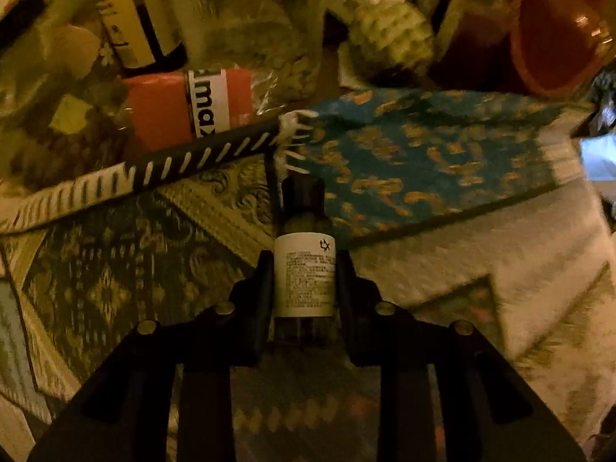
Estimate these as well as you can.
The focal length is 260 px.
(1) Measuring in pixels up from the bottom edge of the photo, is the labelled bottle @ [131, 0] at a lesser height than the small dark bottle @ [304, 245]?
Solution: no
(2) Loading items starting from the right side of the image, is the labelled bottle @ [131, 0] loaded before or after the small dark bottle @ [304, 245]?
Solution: after
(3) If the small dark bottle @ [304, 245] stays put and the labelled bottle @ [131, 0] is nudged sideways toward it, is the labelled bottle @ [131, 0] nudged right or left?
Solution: right
